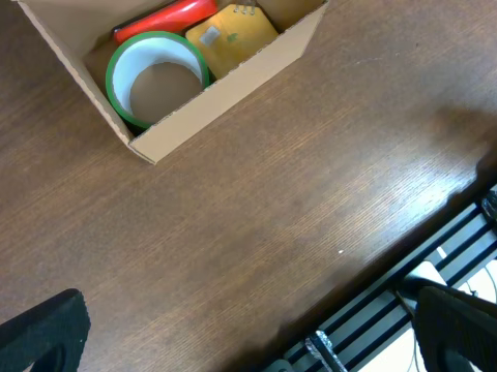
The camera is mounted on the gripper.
Need to align with the green tape roll seen at column 156, row 47: what's my horizontal and vertical correction? No need to be exact. Reply in plain English. Move 9 centimetres to the left and 5 centimetres up.
How far forward along the gripper's axis does the green tape roll seen at column 156, row 47 sit relative to the gripper's fingertips? No need to be exact. Reply in plain English. About 27 centimetres along the axis.
